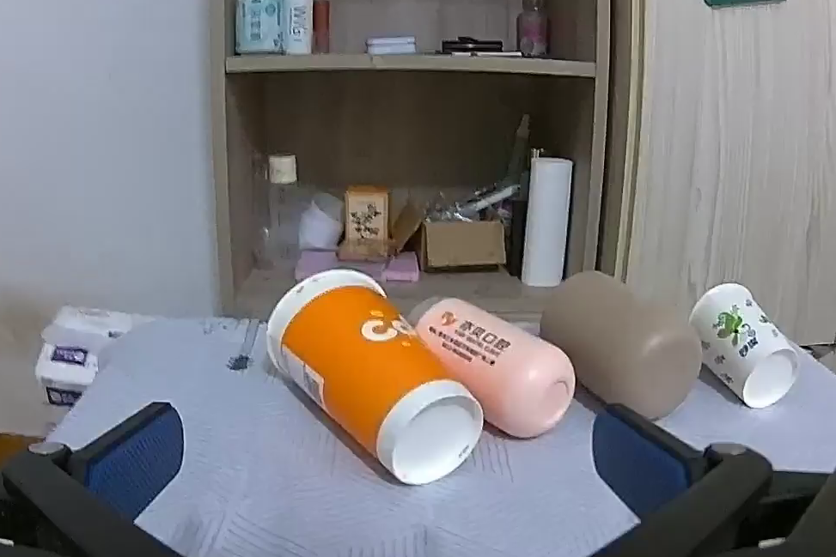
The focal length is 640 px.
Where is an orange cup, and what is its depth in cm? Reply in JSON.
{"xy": [337, 336], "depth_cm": 36.7}
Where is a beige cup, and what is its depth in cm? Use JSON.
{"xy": [632, 351], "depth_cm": 36.6}
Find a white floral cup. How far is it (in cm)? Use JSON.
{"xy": [747, 351], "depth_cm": 38.4}
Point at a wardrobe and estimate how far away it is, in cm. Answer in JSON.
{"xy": [771, 134], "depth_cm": 68.8}
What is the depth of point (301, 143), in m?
1.028
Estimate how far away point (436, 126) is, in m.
1.022
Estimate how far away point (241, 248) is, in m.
0.836
